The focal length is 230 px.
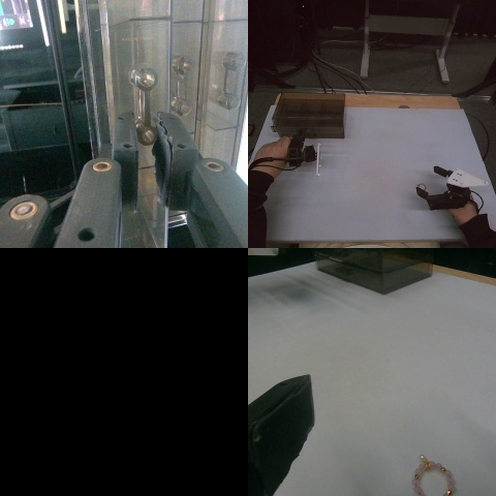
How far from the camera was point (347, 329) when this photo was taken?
30.6cm

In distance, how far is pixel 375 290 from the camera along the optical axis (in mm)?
397

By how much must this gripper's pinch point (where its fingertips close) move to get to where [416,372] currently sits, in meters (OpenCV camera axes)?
(0.024, -0.006, 0.114)

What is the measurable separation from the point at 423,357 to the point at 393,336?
0.186 ft

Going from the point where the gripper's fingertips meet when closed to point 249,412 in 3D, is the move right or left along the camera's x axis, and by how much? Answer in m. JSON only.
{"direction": "left", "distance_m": 0.055}

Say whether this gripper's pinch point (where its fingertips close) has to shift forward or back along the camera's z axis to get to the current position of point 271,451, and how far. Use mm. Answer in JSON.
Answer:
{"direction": "back", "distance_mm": 44}

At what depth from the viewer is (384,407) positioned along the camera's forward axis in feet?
0.638

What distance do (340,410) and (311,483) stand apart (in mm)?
62

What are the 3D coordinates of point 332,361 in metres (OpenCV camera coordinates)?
(-0.043, -0.012, 0.254)

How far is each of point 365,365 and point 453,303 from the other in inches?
7.59

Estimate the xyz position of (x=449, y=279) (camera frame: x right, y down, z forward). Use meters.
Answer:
(0.150, -0.178, 0.417)

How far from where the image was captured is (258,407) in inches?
2.73

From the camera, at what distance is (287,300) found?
40.3 centimetres

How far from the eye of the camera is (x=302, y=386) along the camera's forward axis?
0.082 m

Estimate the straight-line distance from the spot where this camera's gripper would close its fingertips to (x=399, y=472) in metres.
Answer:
0.073

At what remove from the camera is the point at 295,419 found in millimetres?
78

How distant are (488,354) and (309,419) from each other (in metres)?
0.214

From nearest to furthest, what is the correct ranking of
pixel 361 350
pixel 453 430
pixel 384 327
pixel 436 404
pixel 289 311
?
pixel 453 430 < pixel 436 404 < pixel 361 350 < pixel 384 327 < pixel 289 311

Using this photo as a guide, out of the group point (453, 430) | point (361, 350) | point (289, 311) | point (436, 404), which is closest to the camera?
point (453, 430)

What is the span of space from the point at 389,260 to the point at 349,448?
0.309m

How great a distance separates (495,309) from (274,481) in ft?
1.129

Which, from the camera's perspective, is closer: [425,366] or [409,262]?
[425,366]

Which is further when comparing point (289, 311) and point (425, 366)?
point (289, 311)

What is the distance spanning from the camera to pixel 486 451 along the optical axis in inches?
5.97

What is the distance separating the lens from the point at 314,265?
56.1cm

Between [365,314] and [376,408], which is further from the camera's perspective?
[365,314]

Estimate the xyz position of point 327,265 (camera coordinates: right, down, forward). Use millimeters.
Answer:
(-91, -224, 484)
